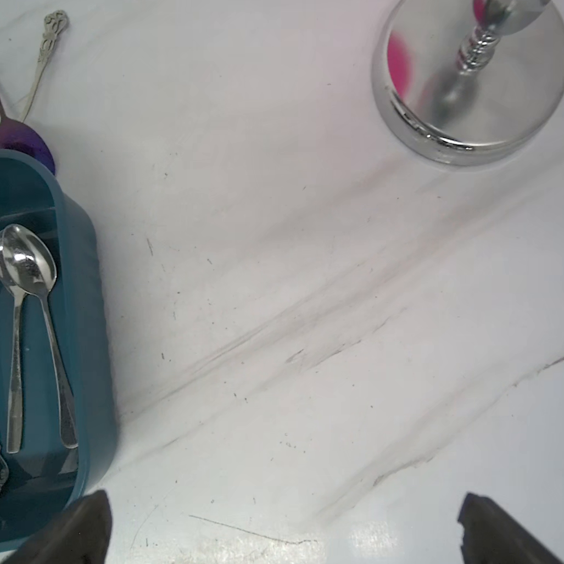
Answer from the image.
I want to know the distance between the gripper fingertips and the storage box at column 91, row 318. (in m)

about 0.229 m

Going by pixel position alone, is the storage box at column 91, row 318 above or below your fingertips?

above

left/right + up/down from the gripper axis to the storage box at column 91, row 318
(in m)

0.142 m to the left; 0.041 m down

